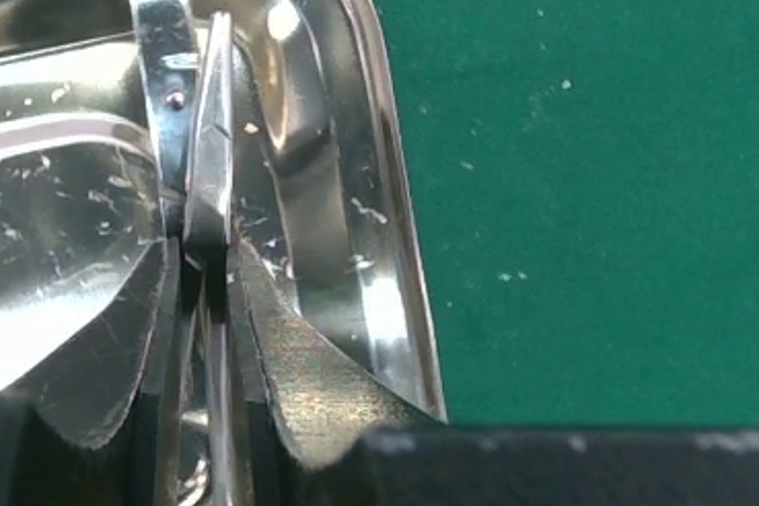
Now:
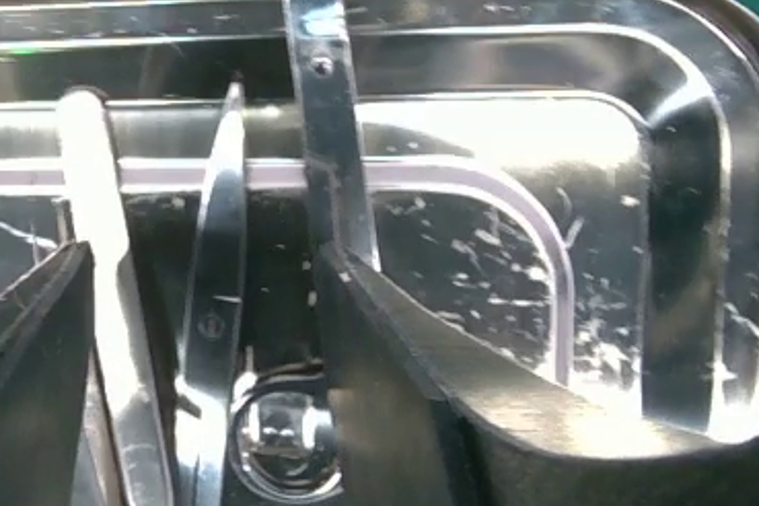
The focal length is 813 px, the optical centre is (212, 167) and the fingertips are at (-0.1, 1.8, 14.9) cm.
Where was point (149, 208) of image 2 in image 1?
out of view
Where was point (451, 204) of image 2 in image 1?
[76, 156]
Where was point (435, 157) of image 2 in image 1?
[52, 113]
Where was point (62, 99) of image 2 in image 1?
out of view
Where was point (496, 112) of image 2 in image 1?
[104, 55]
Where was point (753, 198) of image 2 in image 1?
[349, 93]
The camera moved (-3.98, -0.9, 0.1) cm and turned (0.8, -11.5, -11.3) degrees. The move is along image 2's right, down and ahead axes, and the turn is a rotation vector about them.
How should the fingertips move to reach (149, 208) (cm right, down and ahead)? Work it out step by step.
In image 1: out of view, so can't triangulate
Depth by eye ≈ 16.5 cm
Right of the camera = (x - centre x) * depth / focal length = (149 - 212) * 16.5 / 813 = -1.3 cm
Down from the camera = (y - centre y) * depth / focal length = (208 - 167) * 16.5 / 813 = 0.8 cm
Offset = (right, down, depth) - fingertips = (-1.3, 0.8, 16.5) - (-0.1, 1.8, 14.9) = (-1.2, -1.0, 1.6) cm
Is that point where the fingertips would close? no
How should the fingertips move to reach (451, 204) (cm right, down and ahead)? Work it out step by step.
In image 1: (76, 156)
Lens distortion: small
With the camera's turn undone = (76, 156) rotated by (-0.8, 11.5, 11.3) degrees = (243, 157)
Disparity in x = 243 - 451 = -208 px
Pixels from centre = 243 - 212 = 31 px
Depth = (focal length * move right - pixels from centre * move ahead) / disparity = (813 * (-3.98) - 31 * 0.1) / (-208) = (-3235.74 - 3.1) / (-208) = -3238.84 / (-208) = 15.6 cm
Right of the camera = (x - centre x) * depth / focal length = (451 - 212) * 15.6 / 813 = 4.6 cm
Down from the camera = (y - centre y) * depth / focal length = (204 - 167) * 15.6 / 813 = 0.7 cm
Offset = (right, down, depth) - fingertips = (4.6, 0.7, 15.6) - (-0.1, 1.8, 14.9) = (4.7, -1.1, 0.7) cm
Is that point where the fingertips would close? maybe
